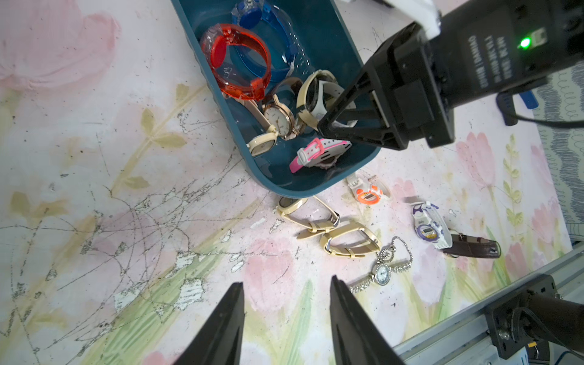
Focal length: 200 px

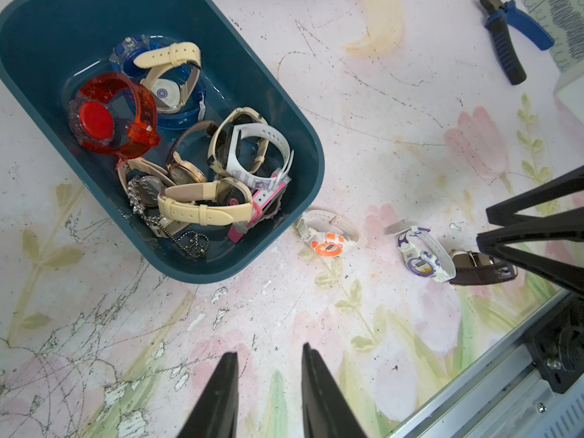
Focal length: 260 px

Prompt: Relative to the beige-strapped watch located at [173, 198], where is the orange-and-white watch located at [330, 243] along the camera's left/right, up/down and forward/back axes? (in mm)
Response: Right by 138 millimeters, down by 38 millimeters, forward by 39 millimeters.

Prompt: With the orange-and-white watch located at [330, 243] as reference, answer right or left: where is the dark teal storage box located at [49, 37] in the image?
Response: Left.

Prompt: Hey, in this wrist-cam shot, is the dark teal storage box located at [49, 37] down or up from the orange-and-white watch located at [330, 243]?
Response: Up.

